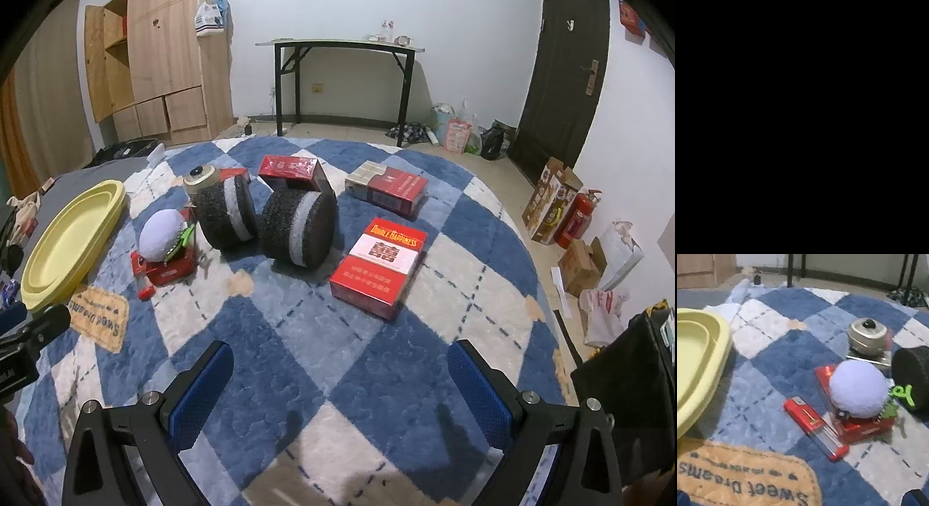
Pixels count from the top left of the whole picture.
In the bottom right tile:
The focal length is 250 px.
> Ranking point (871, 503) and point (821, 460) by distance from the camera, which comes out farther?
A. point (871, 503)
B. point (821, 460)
B
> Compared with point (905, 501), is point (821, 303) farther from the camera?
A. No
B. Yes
B
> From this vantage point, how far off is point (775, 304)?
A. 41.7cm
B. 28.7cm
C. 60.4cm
A
